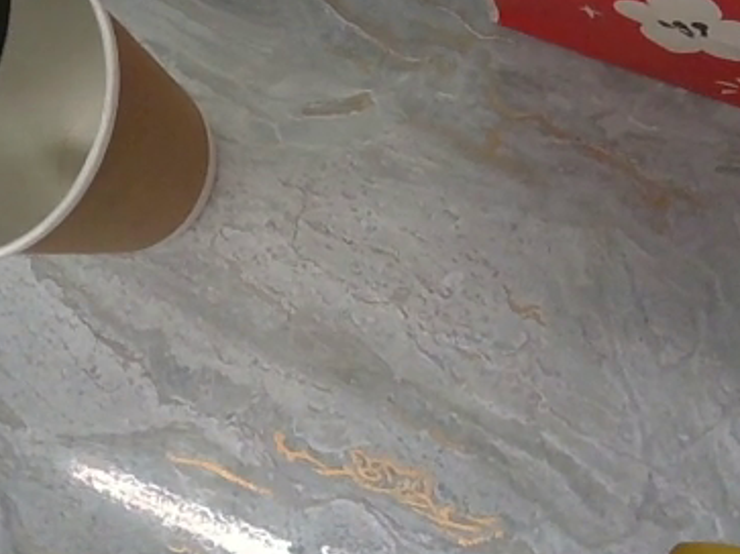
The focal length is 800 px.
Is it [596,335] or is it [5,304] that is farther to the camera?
[5,304]

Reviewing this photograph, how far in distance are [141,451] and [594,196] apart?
0.566ft

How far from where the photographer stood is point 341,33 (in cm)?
27.2

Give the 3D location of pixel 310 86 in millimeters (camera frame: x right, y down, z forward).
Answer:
(-21, -65, 273)

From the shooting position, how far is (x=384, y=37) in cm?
26.8

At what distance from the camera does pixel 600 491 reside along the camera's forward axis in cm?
24.1

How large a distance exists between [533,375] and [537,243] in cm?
4.0

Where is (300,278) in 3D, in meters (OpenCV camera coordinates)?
(-0.024, 0.000, 0.267)

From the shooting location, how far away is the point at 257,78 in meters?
0.277

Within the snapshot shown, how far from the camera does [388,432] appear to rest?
25.6 centimetres

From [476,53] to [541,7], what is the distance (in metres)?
0.035

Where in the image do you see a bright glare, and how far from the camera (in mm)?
(278, 542), 261 mm

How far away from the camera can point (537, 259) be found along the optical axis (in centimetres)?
25.1

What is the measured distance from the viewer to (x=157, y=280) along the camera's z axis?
0.279m

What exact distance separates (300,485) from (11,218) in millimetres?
125

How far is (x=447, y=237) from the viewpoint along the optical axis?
0.258 metres

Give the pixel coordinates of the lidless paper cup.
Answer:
[43,94]
